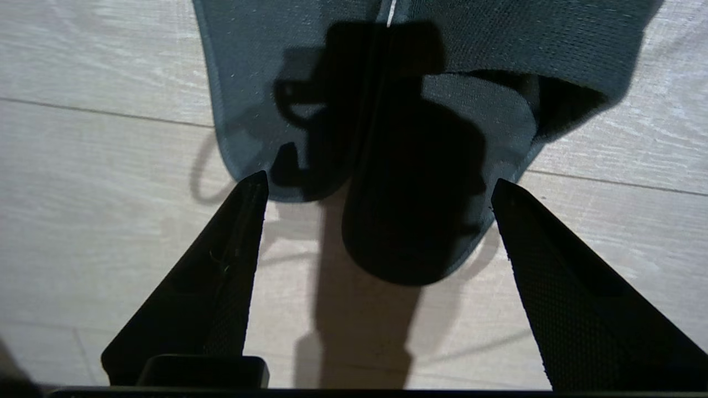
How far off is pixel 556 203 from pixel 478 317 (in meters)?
0.099

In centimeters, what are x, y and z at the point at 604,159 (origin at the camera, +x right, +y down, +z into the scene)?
(12.8, -2.1, 18.1)

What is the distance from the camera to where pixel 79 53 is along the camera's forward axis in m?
0.168

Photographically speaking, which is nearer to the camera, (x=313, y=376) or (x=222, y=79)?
(x=222, y=79)

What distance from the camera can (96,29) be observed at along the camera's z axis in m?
0.162

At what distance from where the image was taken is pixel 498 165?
0.168 metres

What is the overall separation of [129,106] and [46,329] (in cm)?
22.8

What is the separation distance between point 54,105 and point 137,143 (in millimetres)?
43

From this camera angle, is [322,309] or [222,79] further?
[322,309]

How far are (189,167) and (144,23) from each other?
0.239ft

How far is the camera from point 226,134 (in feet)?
0.585

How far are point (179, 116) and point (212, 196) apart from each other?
4.9 centimetres

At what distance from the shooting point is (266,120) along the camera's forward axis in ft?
0.566

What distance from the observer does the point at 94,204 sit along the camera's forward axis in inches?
8.47

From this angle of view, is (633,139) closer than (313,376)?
Yes

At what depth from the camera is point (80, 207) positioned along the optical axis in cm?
21.7

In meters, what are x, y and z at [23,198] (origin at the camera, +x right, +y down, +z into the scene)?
(-0.203, -0.001, 0.216)

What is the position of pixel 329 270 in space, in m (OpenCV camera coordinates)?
(-0.017, 0.046, 0.233)

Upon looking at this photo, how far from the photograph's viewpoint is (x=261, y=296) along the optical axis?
0.250 meters

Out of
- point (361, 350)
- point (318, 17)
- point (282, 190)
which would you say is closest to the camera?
point (318, 17)

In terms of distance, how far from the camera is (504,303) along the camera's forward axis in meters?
0.240

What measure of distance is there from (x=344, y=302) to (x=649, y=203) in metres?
0.191

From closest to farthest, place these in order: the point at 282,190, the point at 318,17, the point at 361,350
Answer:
the point at 318,17 → the point at 282,190 → the point at 361,350
